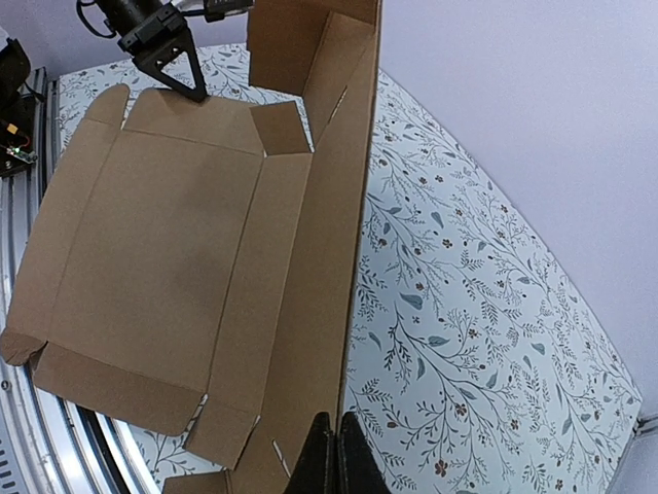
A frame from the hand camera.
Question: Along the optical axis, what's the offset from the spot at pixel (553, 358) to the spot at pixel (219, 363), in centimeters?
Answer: Around -14.4 centimetres.

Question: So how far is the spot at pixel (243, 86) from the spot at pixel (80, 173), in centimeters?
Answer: Around 36.3 centimetres.

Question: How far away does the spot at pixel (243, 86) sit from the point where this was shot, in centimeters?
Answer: Around 58.6 centimetres.

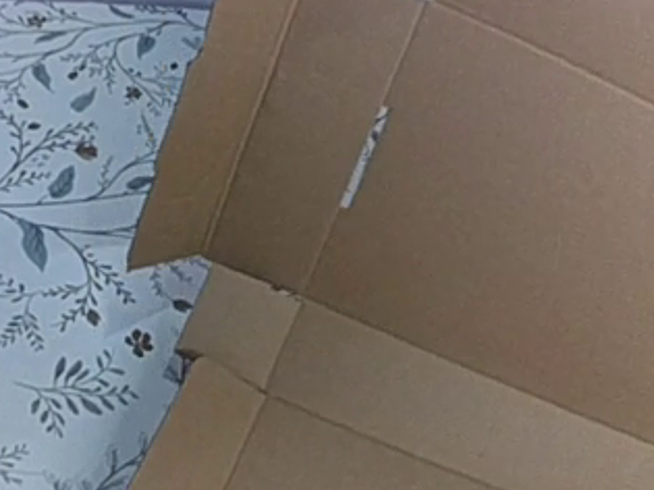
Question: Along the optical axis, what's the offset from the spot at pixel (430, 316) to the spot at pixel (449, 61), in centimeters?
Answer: Around -5.3 centimetres.

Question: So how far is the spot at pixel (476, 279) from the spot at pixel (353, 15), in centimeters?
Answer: Around 14.9 centimetres.

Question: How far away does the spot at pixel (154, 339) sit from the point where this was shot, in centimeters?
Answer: Around 40.8 centimetres.

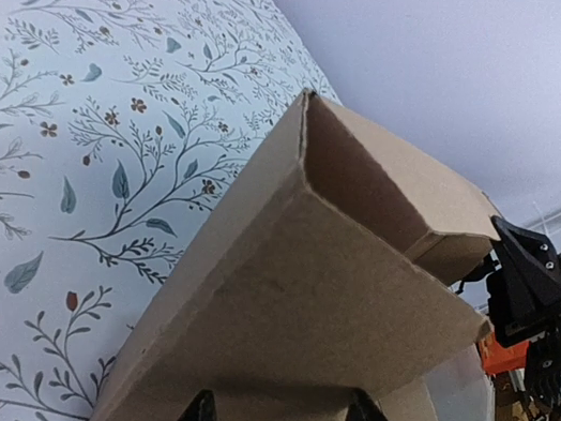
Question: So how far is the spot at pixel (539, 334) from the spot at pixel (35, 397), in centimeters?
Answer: Around 34.6 centimetres.

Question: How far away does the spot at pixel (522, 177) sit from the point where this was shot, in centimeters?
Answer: Around 66.7 centimetres.

